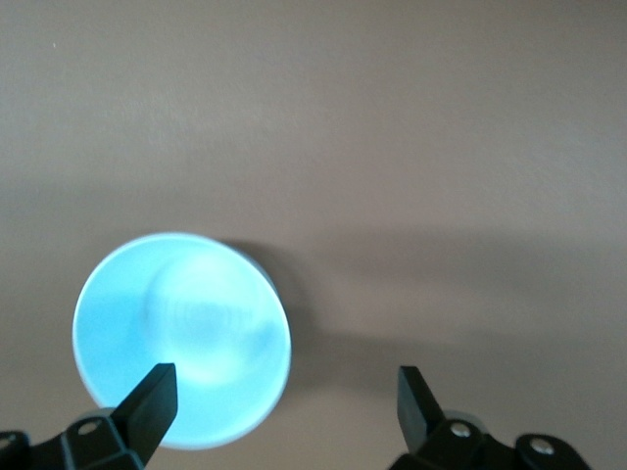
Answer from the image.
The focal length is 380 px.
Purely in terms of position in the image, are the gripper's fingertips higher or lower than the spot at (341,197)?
lower
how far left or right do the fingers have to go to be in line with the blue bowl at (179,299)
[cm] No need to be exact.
7 cm left
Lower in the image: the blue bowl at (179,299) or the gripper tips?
the gripper tips
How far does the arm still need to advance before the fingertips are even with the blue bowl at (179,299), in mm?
73 mm
